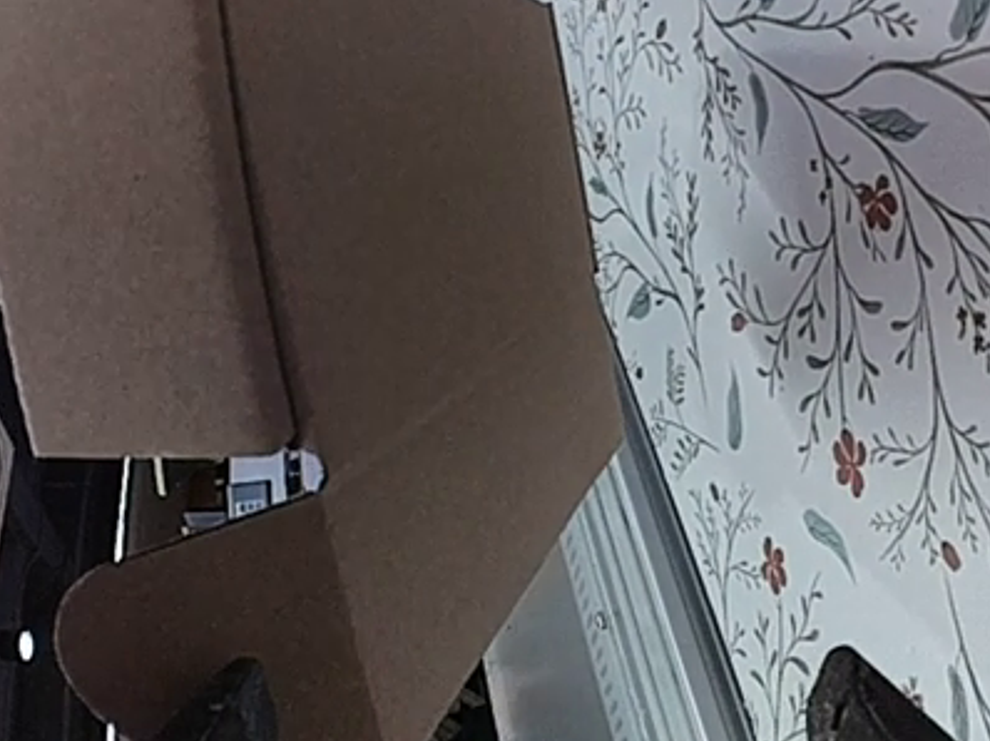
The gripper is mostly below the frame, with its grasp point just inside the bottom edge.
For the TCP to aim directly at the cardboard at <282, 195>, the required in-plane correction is 3.4 cm left and 5.0 cm up.
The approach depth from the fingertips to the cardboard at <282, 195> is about 3.9 cm.
